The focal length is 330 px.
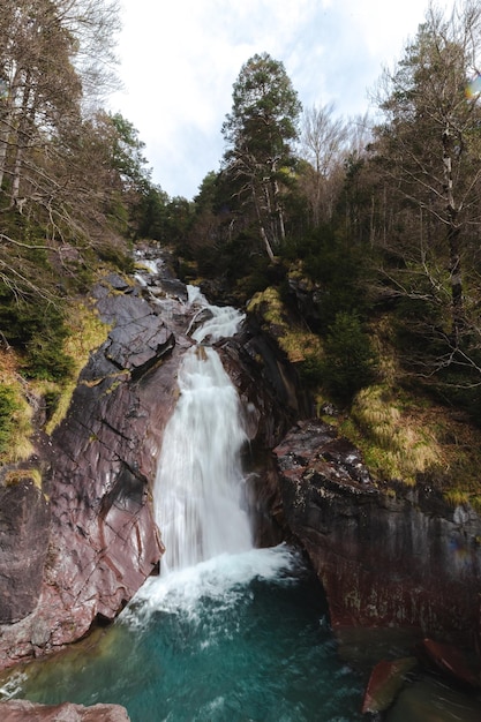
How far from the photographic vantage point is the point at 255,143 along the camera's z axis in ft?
55.2

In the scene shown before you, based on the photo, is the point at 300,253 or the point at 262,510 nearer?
the point at 262,510

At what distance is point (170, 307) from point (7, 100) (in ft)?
43.6

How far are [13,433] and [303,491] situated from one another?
710cm

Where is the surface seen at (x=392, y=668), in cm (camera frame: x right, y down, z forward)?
(283, 571, 607)

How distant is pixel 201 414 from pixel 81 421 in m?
4.07

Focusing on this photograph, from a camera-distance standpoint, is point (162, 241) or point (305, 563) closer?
point (305, 563)

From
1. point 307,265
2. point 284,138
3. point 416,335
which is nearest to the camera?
point 416,335

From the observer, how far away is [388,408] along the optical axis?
8.77 m

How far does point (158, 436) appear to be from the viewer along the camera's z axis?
10.8 m

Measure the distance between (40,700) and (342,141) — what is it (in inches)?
1244

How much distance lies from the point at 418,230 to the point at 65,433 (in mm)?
14352

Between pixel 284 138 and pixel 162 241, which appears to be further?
pixel 162 241

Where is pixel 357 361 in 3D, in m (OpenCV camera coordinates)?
(3.35, 0.02, 9.41)

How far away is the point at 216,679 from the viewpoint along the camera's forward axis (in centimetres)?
649

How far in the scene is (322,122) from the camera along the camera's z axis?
74.6 ft

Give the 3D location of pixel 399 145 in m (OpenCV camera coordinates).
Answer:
(4.80, -6.49, 9.86)

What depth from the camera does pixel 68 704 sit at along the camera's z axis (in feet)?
14.5

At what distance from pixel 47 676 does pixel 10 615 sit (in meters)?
1.39

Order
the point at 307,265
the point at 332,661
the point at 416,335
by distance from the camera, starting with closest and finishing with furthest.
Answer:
the point at 332,661
the point at 416,335
the point at 307,265

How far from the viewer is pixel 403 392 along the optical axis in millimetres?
9211

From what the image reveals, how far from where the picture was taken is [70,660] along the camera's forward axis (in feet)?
21.9

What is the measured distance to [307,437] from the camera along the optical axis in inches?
363
